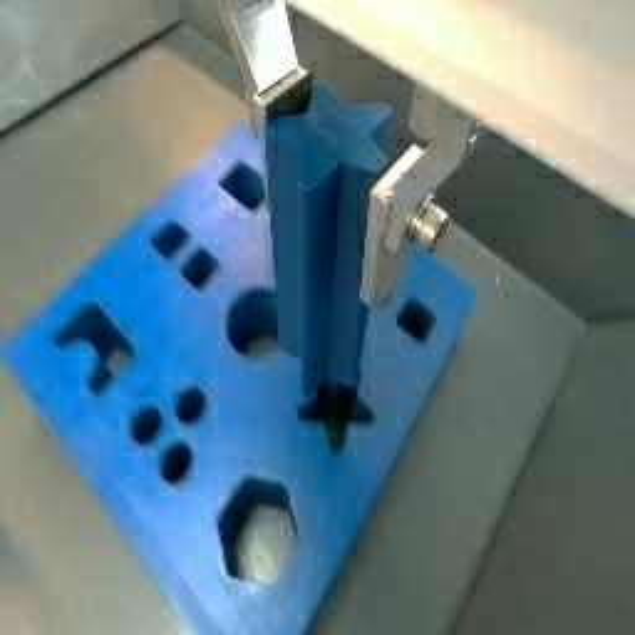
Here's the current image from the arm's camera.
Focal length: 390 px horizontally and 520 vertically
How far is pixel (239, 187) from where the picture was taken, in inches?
Pixel (239, 187) sits about 13.3 inches away.
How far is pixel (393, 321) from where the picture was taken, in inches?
Pixel (393, 321) sits about 10.3 inches away.
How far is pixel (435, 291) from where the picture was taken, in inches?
Pixel (435, 291) sits about 10.7 inches away.
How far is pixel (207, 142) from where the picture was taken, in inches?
Pixel (207, 142) sits about 16.3 inches away.
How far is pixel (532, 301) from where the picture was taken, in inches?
Pixel (532, 301) sits about 13.1 inches away.
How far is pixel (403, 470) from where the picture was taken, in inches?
Pixel (403, 470) sits about 10.7 inches away.
